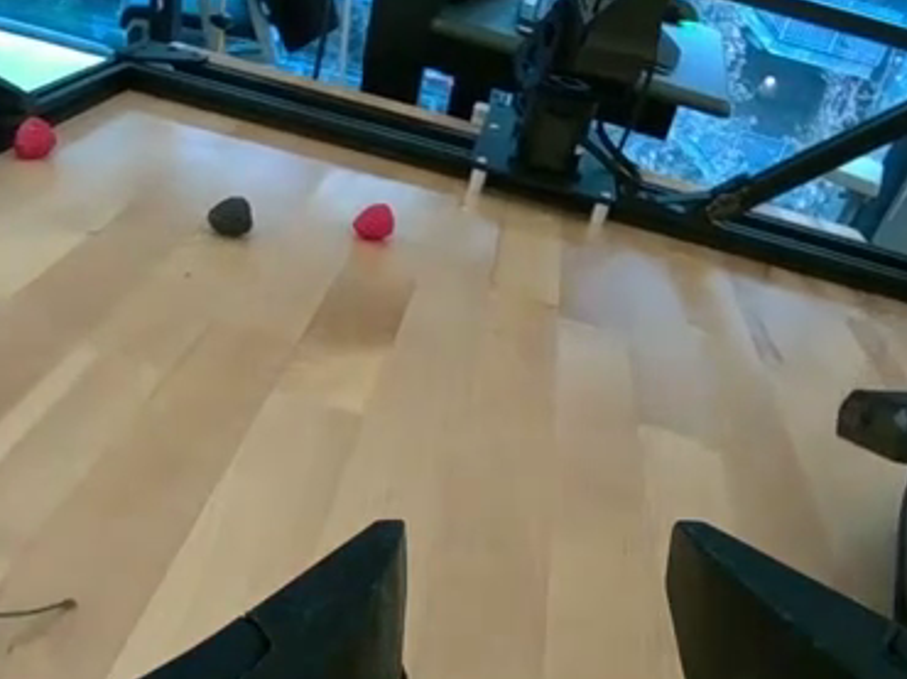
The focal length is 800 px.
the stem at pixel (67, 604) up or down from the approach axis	Down.
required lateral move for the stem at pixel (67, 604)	Left.
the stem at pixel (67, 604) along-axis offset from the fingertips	12.9 centimetres.
